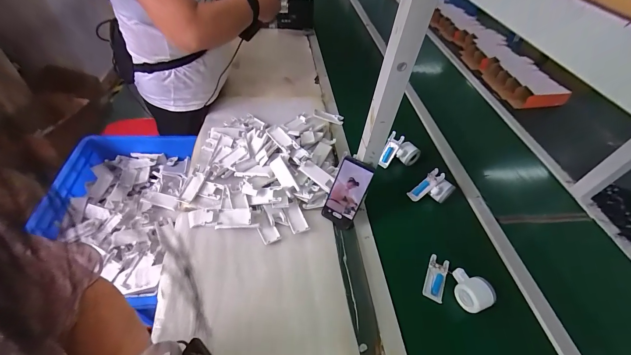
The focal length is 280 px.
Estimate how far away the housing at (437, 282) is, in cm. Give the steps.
Opposite edges: (436, 254), (427, 297)
Real span parallel to the image plane ≈ 9.6 cm
Apparent span = sqrt((436 - 427)^2 + (297 - 254)^2) = 44 px
Depth = focal length * real span / apparent span = 280 * 9.6 / 44 = 61.1 cm
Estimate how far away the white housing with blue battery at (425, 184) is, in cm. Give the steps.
Opposite edges: (411, 199), (443, 172)
Real span parallel to the image plane ≈ 11.4 cm
Apparent span = sqrt((443 - 411)^2 + (199 - 172)^2) = 42 px
Depth = focal length * real span / apparent span = 280 * 11.4 / 42 = 76.0 cm
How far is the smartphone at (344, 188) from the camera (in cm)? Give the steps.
Opposite edges: (360, 161), (334, 225)
Real span parallel to the image plane ≈ 16.0 cm
Apparent span = sqrt((360 - 334)^2 + (225 - 161)^2) = 69 px
Depth = focal length * real span / apparent span = 280 * 16.0 / 69 = 64.9 cm
